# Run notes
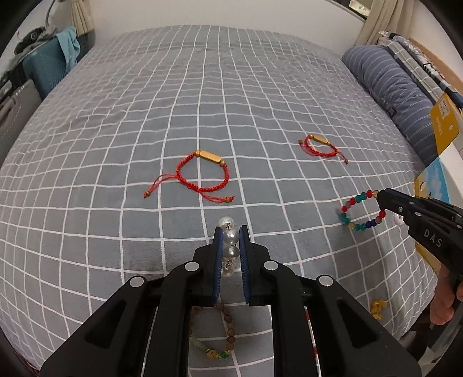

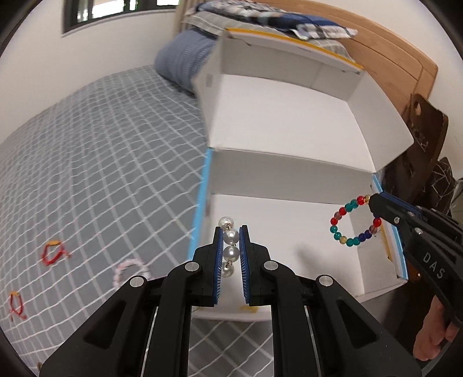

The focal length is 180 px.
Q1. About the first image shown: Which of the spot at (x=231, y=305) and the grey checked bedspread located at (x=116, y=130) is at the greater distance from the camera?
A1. The grey checked bedspread located at (x=116, y=130)

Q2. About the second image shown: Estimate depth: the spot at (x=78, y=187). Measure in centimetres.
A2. Around 32.3 centimetres

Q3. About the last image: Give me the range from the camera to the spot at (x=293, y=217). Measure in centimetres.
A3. Around 33.7 centimetres

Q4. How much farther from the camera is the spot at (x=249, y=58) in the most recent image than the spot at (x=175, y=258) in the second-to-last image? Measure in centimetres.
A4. 13.7 centimetres

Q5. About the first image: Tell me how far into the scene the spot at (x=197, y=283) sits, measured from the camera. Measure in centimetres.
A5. Around 6.5 centimetres

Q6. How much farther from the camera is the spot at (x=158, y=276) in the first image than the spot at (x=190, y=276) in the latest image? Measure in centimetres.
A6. 8.9 centimetres

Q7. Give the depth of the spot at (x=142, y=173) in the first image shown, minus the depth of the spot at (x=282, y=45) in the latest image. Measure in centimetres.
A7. -5.0 centimetres

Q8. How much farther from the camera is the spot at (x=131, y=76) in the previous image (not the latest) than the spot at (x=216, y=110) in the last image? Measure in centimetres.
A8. 9.5 centimetres

